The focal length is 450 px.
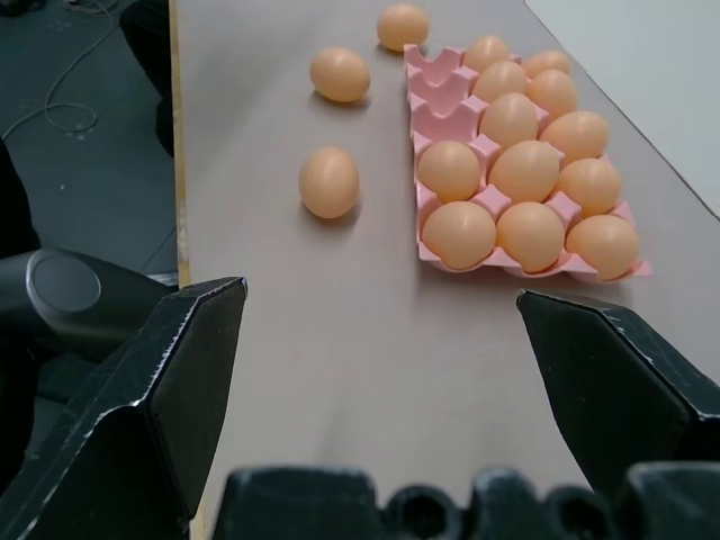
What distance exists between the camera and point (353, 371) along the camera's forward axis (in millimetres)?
231

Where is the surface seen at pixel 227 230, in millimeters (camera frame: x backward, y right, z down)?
(-277, -80, -23)

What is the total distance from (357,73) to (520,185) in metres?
0.158

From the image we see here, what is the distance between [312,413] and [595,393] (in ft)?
0.535

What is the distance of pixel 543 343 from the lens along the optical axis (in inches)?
3.65

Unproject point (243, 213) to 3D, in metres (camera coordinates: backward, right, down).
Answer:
(-0.286, -0.072, -0.035)

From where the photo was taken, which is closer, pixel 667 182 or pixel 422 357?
pixel 422 357

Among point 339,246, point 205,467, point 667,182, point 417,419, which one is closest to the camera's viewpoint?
point 205,467

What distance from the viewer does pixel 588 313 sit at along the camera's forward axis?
76 mm

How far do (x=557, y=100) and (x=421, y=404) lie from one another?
0.819ft

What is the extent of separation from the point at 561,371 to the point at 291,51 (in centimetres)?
39.9

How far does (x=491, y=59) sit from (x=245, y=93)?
0.200 m

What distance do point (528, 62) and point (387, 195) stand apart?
17.7 cm

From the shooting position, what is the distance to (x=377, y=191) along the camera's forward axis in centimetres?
31.0

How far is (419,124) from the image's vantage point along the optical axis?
320 millimetres

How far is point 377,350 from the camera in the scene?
240 mm

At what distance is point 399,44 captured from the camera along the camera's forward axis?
407 mm

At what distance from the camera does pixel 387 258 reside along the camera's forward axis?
10.92 inches

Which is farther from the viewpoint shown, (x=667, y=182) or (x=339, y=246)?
(x=667, y=182)

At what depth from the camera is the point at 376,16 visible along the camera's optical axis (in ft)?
1.503

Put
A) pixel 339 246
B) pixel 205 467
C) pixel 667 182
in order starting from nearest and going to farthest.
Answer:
pixel 205 467, pixel 339 246, pixel 667 182

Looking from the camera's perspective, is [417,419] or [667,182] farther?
[667,182]

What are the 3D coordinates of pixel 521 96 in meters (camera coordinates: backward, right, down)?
(-0.306, 0.115, -0.118)
